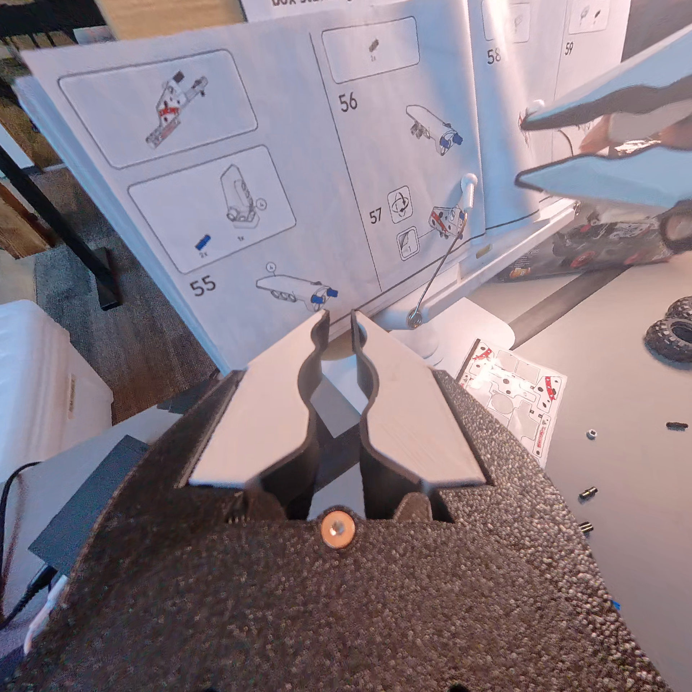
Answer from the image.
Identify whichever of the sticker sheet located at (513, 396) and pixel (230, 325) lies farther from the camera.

sticker sheet located at (513, 396)

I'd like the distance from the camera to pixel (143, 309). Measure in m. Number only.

1.408

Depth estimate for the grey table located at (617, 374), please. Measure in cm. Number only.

33.1

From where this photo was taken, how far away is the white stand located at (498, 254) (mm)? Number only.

206

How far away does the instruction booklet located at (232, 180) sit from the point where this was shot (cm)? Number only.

11.7

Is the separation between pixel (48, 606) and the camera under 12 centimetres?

No.

